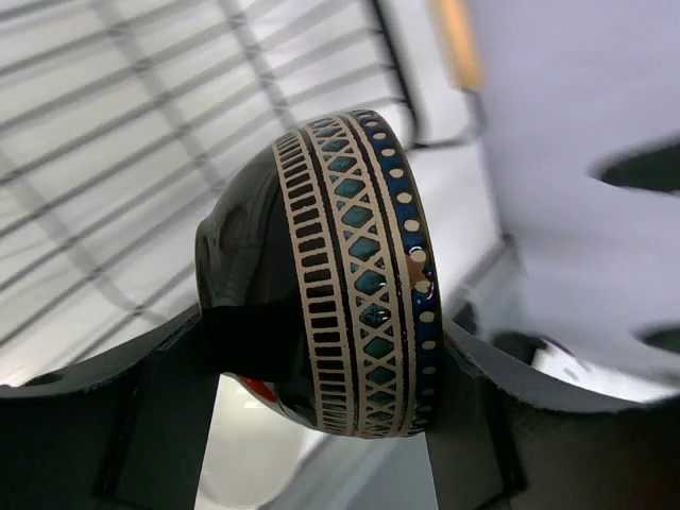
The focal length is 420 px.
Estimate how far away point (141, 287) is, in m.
0.333
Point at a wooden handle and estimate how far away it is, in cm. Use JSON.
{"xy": [465, 68], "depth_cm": 29.0}
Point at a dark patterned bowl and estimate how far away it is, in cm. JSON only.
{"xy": [320, 292], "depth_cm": 9.8}
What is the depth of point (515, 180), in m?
0.711
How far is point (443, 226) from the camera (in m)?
0.633
